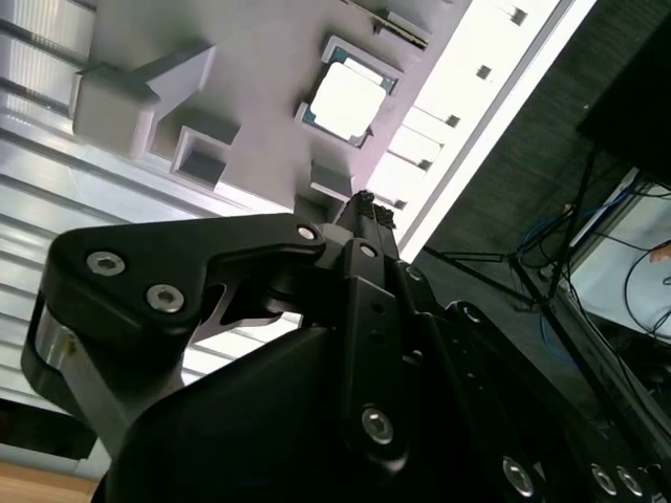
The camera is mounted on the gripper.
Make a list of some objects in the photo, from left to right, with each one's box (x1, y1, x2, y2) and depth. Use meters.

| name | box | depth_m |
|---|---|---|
| gray fixture board | [91, 0, 470, 207] | 0.288 |
| white square block | [310, 63, 386, 140] | 0.289 |
| black metal stand | [424, 150, 671, 501] | 0.959 |
| black monitor | [579, 15, 671, 183] | 1.045 |

